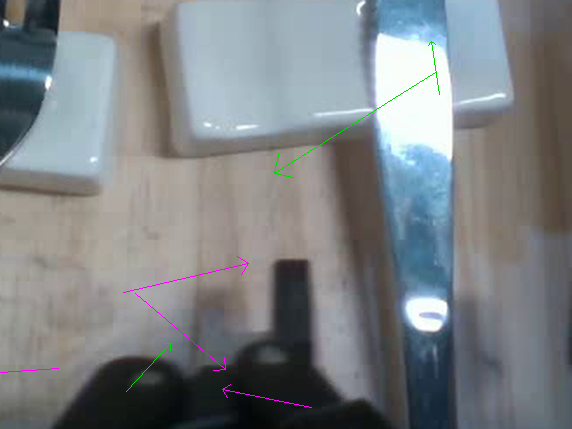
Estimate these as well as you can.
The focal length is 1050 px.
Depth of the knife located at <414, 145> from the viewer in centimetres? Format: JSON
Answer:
{"answer_cm": 22.8}
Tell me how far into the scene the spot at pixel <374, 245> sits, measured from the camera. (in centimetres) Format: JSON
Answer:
{"answer_cm": 23.7}
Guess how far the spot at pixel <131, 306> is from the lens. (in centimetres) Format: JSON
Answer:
{"answer_cm": 22.5}
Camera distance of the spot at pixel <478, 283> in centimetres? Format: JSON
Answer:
{"answer_cm": 24.2}
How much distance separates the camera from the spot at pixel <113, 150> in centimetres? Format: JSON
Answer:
{"answer_cm": 22.6}
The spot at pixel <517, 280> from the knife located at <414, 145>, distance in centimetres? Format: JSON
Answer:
{"answer_cm": 4.2}
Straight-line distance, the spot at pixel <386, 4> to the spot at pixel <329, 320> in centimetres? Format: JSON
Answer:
{"answer_cm": 7.0}
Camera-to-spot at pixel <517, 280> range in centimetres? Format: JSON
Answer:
{"answer_cm": 24.5}
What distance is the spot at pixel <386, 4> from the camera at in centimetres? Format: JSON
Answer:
{"answer_cm": 22.7}
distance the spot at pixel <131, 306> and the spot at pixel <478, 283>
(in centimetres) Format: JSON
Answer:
{"answer_cm": 7.9}
